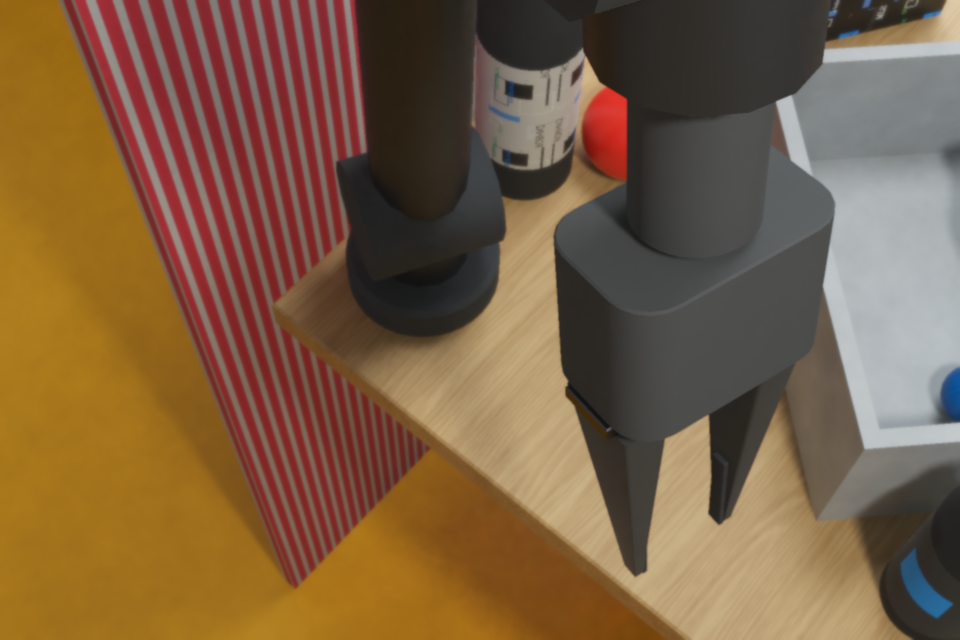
Question: Which sits in front relative to the camera, the point at 54,156 or the point at 804,302?
Answer: point at 804,302

Question: Camera distance of the point at 9,362? [cm]
Answer: 188.4

Question: Looking at this photo, what's the depth of the point at 152,31? [cm]
Answer: 81.7

